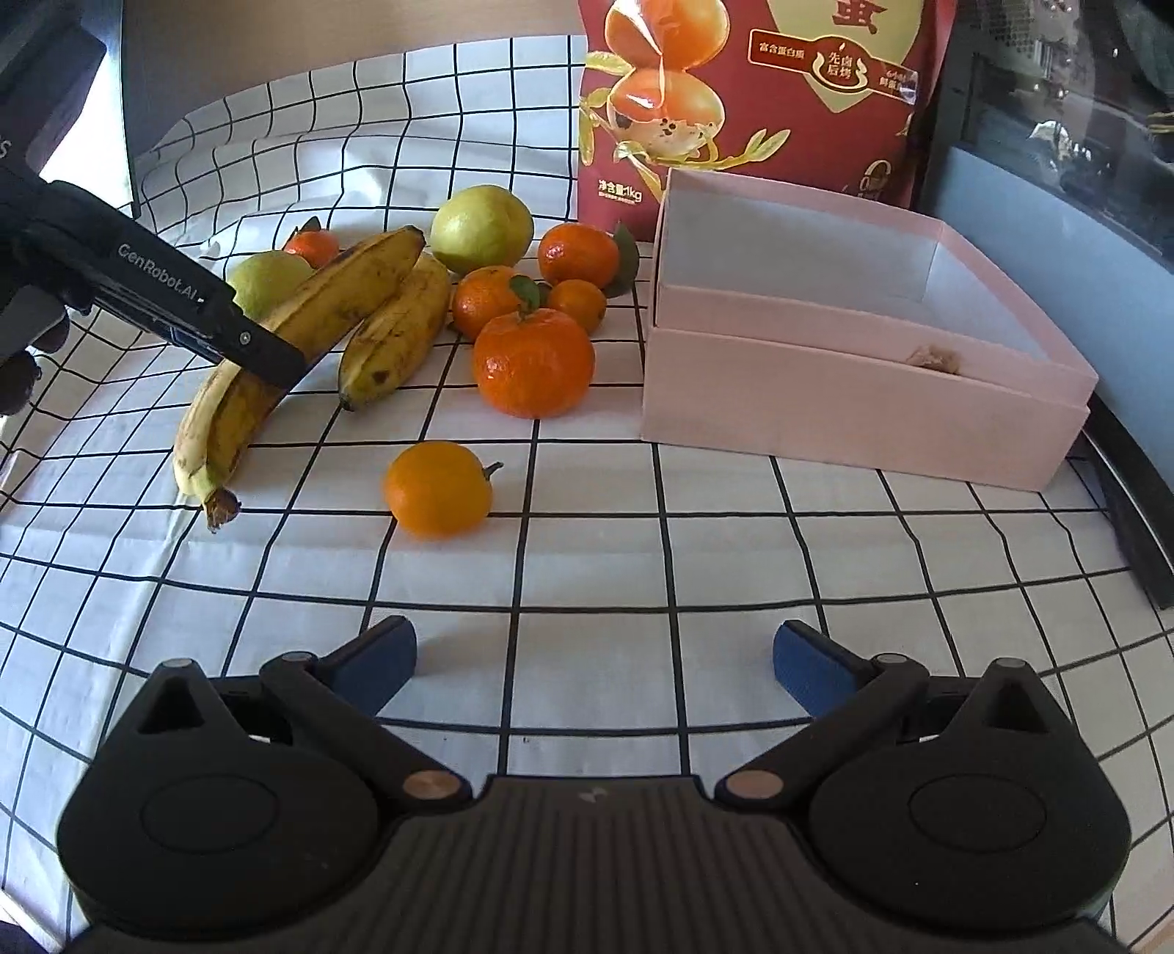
What's the actual width across the lone orange?
[A] 0.8 cm
[B] 3.6 cm
[C] 0.4 cm
[D] 1.7 cm
Answer: [B] 3.6 cm
Can you estimate how far the lone orange seen at column 439, row 487 is from the bare checked cloth seen at column 660, row 573?
[A] 7.3 cm
[B] 15.4 cm
Answer: [A] 7.3 cm
For my depth test, please say which of the pink box and the red bag is the farther object.
[A] the red bag
[B] the pink box
Answer: [A] the red bag
